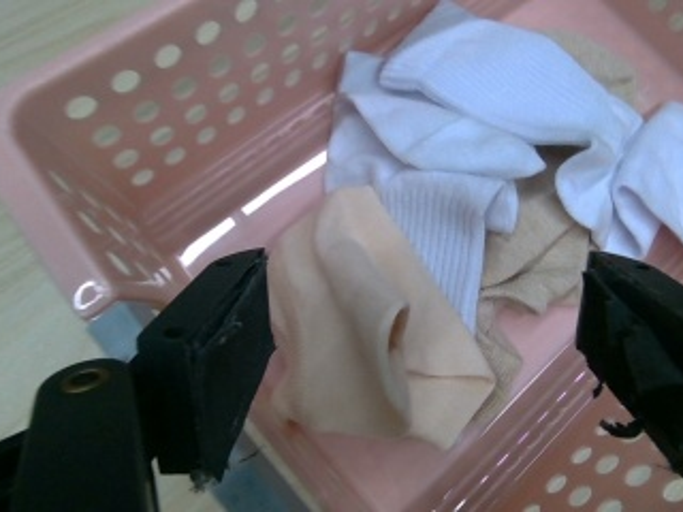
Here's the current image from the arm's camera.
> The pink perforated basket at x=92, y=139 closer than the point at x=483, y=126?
yes
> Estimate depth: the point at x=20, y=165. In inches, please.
Close to 5.0 inches.
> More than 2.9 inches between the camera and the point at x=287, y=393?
yes
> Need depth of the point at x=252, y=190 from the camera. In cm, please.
About 21.3 centimetres.
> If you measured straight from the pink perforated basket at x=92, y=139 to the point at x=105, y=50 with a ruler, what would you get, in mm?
roughly 33 millimetres
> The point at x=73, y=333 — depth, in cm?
19.9 centimetres.
